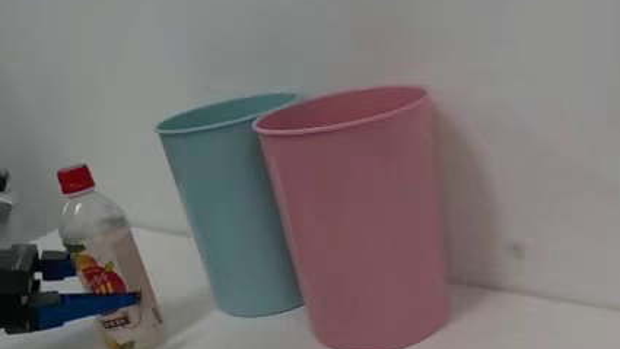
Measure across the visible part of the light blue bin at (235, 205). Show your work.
Physical size ≈ 25.5 cm
Opposite edges: (227, 100), (231, 314)
Apparent size = sqrt((231 - 227)^2 + (314 - 100)^2) = 214 px
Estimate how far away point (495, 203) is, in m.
0.58
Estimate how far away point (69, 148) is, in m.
1.04
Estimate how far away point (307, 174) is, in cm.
47.3
